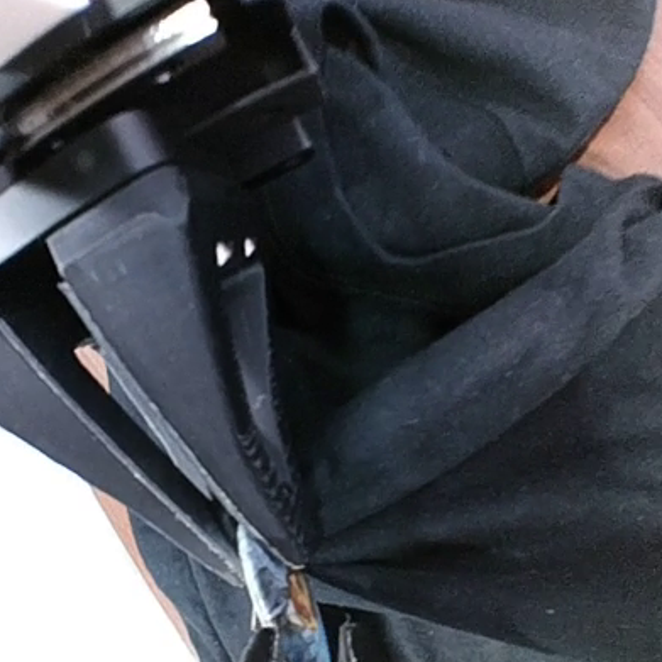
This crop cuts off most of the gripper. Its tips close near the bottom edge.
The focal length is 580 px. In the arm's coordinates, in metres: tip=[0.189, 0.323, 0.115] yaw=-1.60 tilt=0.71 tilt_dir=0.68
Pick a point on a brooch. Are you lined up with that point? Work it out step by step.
Brooch: pixel (298, 640)
Where the gripper would land if lowered vertically: (325, 642)
Error right in the image ≈ -0.005 m
Error up in the image ≈ 0.000 m
Image right, in the arm's axes = (cos(yaw), sin(yaw)) = (cos(-1.60), sin(-1.60)) = (-0.029, -1.000)
Image up, in the arm's axes = (-sin(yaw), cos(yaw)) = (1.000, -0.029)
Move = error right × image right + error up × image up = -0.005 × (-0.029, -1.000) + 0.000 × (1.000, -0.029) = (0.000, 0.005) m
New position = tip + move = (0.189, 0.323) + (0.000, 0.005) = (0.189, 0.328) m
Length of the move = √(0.000² + 0.005²) = 0.005 m
Lined up (within 0.02 m)? 0.005 < 0.02, so yes
